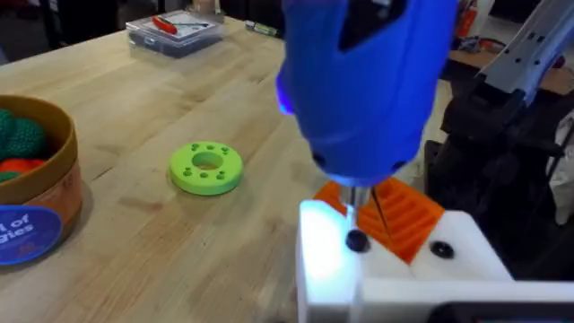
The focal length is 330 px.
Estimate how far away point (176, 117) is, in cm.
50.9
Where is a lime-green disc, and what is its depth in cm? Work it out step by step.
Pixel: (206, 164)
Opposite edges: (169, 168), (242, 168)
Size in the image = 242 - 169 = 73 px
True size: about 8.5 cm
Depth = focal length * true size / size in the image = 330 * 8.5 / 73 = 38.4 cm
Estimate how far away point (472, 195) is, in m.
0.445
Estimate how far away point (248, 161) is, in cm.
45.1
